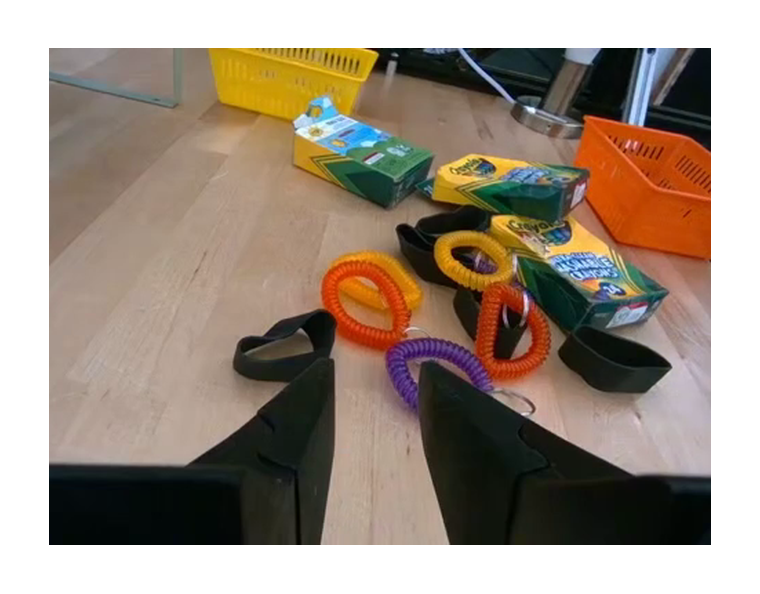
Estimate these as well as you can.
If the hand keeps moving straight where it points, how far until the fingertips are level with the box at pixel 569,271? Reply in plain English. It's 21.6 cm.
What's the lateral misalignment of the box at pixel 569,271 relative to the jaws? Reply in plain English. 16.3 cm right, roughly.
